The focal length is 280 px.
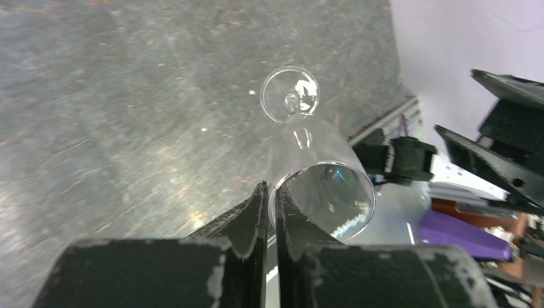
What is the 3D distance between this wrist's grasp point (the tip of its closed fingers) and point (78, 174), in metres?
0.255

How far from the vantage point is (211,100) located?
1.265ft

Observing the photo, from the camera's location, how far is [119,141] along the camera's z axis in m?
0.316

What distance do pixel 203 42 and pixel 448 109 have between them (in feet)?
2.137

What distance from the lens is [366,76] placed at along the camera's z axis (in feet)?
2.016

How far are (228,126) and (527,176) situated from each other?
0.337 metres

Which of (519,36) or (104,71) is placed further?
(519,36)

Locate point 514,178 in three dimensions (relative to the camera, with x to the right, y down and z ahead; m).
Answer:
(0.207, 0.020, 0.240)

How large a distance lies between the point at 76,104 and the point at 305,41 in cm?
36.1

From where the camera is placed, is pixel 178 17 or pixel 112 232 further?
pixel 178 17

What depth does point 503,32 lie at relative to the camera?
22.73 inches

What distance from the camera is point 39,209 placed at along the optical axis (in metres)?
0.276

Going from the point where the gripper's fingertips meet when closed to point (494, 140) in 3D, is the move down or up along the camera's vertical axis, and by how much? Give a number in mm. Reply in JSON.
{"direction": "up", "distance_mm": 33}

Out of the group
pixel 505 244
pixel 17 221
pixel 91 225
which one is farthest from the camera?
pixel 505 244

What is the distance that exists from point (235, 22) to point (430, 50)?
53.4 centimetres

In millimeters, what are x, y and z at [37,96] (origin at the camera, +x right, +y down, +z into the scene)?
(-235, -58, 270)

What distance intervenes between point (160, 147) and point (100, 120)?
7.0 cm

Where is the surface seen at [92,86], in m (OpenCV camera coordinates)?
(-0.199, -0.074, 0.298)

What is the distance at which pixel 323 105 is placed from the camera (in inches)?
20.86

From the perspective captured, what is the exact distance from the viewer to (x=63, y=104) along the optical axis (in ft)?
0.927

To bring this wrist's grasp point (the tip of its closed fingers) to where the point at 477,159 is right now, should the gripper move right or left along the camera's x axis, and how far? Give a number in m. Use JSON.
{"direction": "right", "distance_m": 0.190}

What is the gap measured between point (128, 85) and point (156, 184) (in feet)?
0.401

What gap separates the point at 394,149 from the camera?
19.71 inches

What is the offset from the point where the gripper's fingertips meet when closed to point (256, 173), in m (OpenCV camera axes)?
(-0.030, 0.011, 0.292)

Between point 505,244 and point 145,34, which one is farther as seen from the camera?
point 505,244

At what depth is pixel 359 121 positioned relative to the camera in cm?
60.8

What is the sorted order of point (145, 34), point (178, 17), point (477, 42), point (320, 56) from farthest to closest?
point (477, 42) > point (320, 56) > point (178, 17) > point (145, 34)
